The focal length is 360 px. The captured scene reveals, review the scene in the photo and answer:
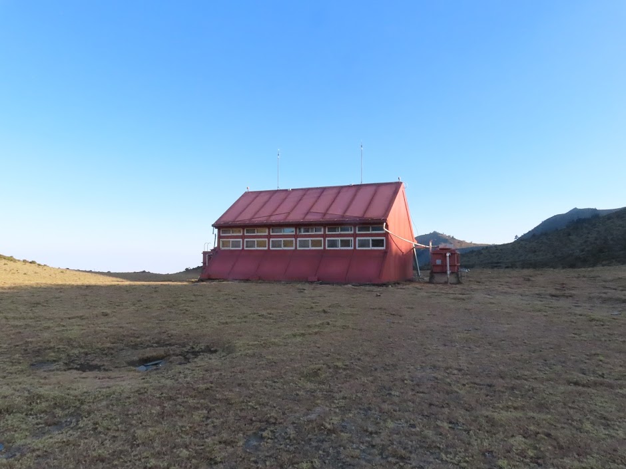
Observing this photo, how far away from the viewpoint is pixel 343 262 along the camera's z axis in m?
18.1

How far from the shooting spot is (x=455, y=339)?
21.7 feet

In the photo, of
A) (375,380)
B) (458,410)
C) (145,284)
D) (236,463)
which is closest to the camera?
(236,463)

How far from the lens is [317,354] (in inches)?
222

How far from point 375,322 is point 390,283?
31.4ft

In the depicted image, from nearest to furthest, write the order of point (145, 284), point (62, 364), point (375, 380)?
1. point (375, 380)
2. point (62, 364)
3. point (145, 284)

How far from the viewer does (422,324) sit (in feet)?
26.0

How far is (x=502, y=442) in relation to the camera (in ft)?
9.98

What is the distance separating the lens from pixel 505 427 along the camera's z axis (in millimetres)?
3297

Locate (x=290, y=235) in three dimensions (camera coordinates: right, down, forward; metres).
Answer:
(-1.26, 0.04, 19.70)

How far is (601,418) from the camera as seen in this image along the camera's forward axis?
3479 mm

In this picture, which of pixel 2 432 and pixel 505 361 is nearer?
pixel 2 432

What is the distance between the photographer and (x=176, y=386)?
436cm

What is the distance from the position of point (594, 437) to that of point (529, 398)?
88cm

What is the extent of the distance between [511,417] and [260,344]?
158 inches

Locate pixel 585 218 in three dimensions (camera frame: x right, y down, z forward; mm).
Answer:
(32613, -1916, 43188)

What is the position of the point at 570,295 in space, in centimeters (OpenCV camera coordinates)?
(888, 209, 1243)

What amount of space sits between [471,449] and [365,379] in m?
1.76

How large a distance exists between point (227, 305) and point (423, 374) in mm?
6788

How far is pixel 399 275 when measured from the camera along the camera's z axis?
19281 millimetres

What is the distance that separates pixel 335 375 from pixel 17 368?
4452mm

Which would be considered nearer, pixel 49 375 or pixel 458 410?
pixel 458 410
